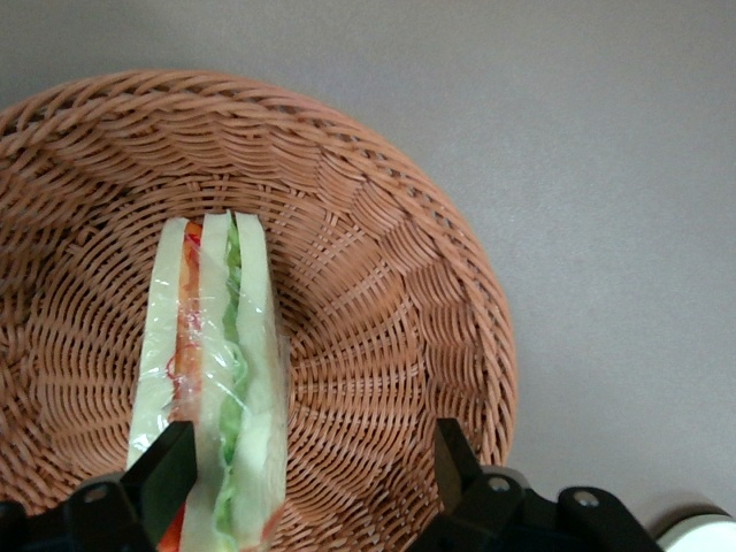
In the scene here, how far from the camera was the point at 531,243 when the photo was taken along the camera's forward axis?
24.6 centimetres

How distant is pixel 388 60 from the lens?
0.221 m

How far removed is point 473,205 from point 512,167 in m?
0.028

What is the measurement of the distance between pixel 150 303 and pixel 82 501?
3.67 inches

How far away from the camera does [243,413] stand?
157mm

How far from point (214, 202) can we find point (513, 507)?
0.619ft

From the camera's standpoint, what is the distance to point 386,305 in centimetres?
23.9

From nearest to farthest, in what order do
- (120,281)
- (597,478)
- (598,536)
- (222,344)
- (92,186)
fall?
1. (598,536)
2. (222,344)
3. (92,186)
4. (120,281)
5. (597,478)

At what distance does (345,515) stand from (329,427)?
60mm

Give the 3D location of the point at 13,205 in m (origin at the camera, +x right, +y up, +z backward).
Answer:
(-0.158, 0.034, -0.196)

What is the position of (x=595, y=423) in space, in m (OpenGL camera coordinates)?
(0.138, -0.088, -0.274)

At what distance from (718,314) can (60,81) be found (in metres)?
0.377

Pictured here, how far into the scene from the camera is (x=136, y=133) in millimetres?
189

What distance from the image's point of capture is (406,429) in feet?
0.841

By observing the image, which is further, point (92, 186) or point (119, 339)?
point (119, 339)

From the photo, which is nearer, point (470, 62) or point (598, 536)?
point (598, 536)

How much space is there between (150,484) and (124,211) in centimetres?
15.5

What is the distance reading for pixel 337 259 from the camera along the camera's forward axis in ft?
0.763

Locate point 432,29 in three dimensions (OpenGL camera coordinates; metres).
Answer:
(0.030, 0.125, -0.219)

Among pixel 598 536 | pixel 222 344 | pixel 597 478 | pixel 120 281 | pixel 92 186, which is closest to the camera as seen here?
pixel 598 536

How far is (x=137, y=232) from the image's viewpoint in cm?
22.7

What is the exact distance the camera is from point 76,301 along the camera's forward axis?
0.233 metres
